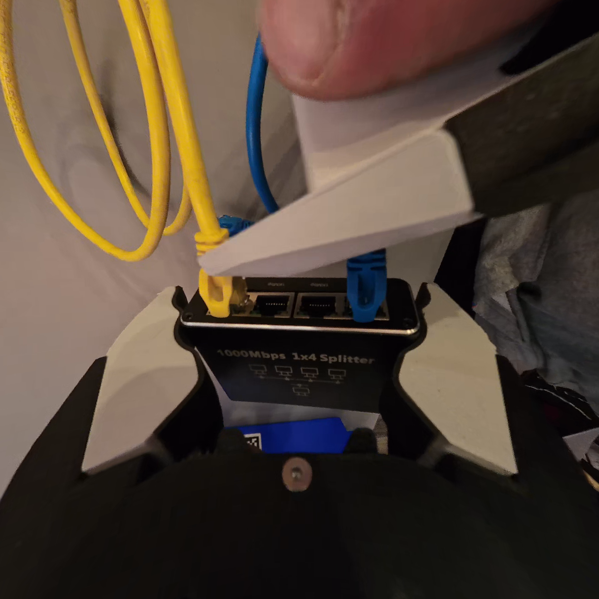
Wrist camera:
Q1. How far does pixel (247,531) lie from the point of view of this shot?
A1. 4.2 cm.

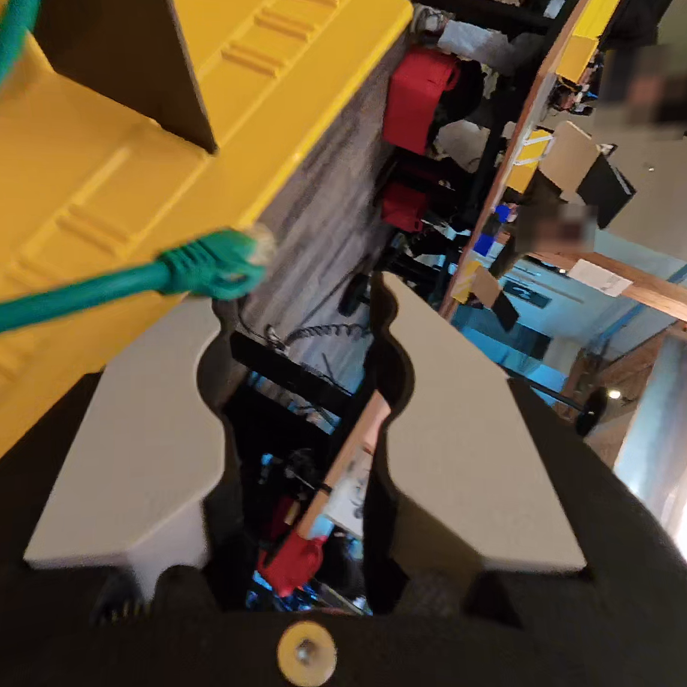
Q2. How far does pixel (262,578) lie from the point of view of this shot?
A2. 200.1 cm.

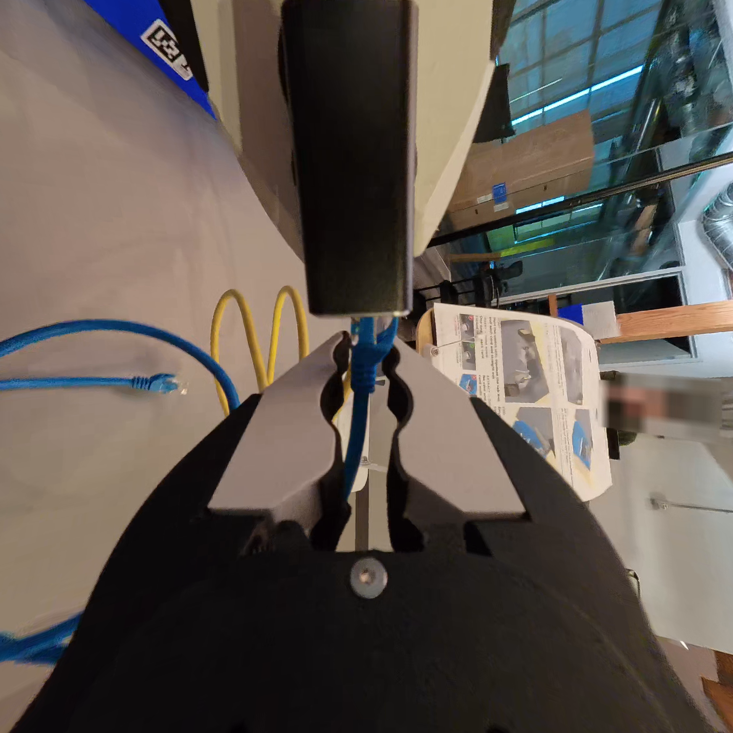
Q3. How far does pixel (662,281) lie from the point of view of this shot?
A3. 342.6 cm.

